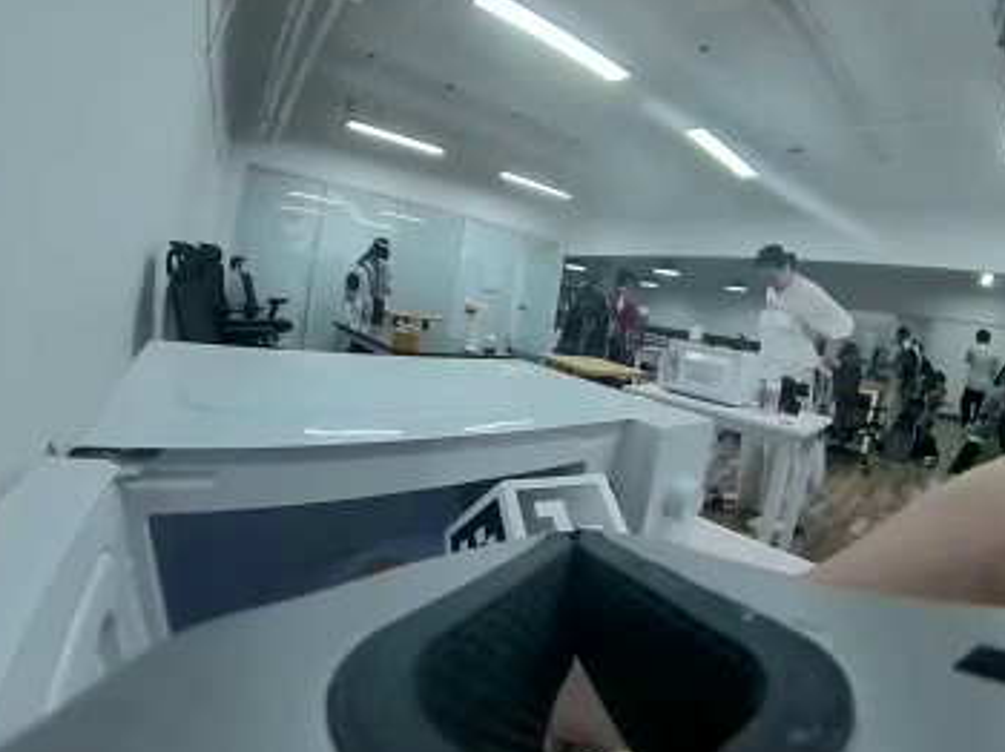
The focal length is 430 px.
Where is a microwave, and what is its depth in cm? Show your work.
Location: (725, 377)
Endpoints: (662, 364), (758, 382)
Span in pixels = sqrt((758 - 662)^2 + (382 - 364)^2) = 98 px
True span ≈ 45.8 cm
Depth = focal length * true span / span in pixels = 430 * 45.8 / 98 = 201.0 cm
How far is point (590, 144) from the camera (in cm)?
555.5
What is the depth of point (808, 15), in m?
2.261
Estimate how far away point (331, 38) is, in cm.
382.4
